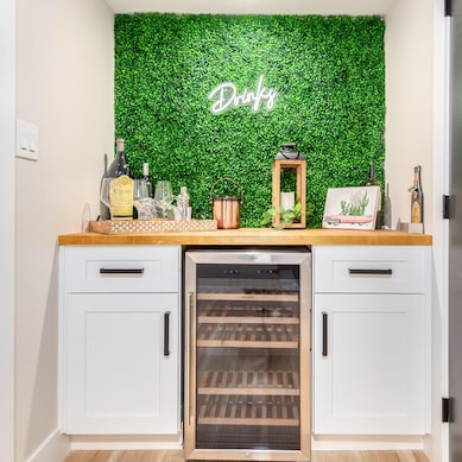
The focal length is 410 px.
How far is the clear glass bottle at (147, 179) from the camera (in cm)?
244.1
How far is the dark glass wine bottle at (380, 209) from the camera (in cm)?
243.9
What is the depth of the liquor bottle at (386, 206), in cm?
247.3
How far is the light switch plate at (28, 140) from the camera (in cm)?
152.4
